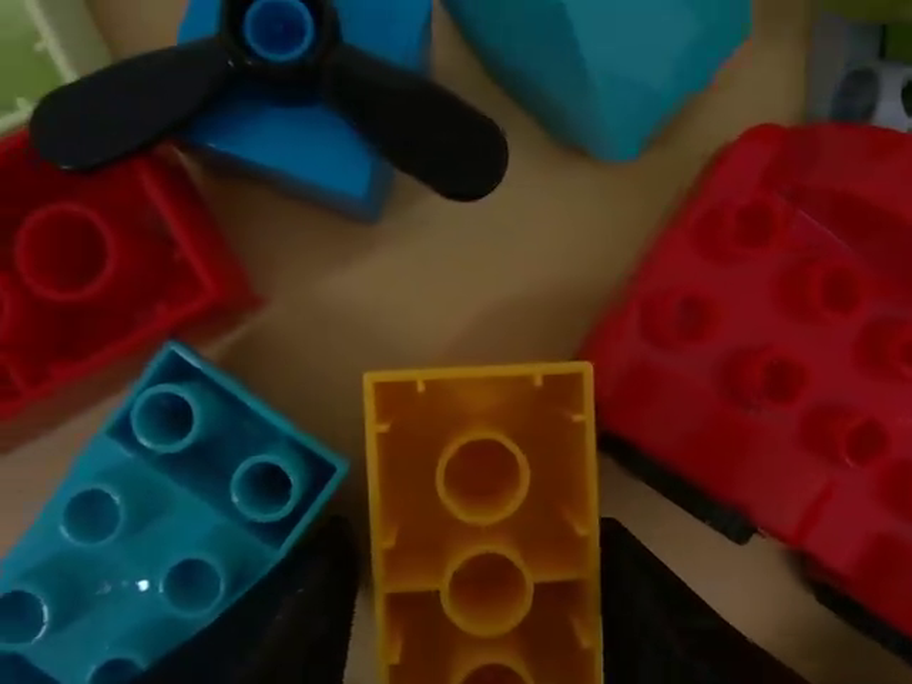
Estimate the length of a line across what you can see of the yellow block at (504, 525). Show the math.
Actual size ≈ 3.2 cm
Edges: (370, 531), (599, 522)
Size in pixels = √((599 - 370)² + (531 - 522)²) = 229 px
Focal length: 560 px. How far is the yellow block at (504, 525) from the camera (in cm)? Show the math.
Distance from the camera = focal length × actual size / size in pixels = 560 × 3.2 / 229 = 7.8 cm
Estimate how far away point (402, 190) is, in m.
0.100
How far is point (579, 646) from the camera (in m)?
0.080
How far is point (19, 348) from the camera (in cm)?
7.7
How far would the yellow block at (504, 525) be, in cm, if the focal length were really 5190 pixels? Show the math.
Distance from the camera = focal length × actual size / size in pixels = 5190 × 3.2 / 229 = 72.5 cm
